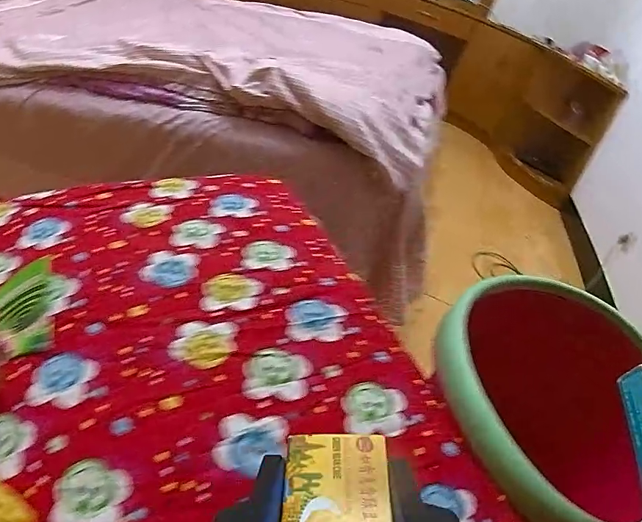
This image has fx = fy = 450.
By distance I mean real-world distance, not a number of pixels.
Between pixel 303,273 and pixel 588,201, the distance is 2.12 m.
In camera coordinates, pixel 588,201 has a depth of 1.95 m.
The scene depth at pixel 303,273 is 0.33 m.
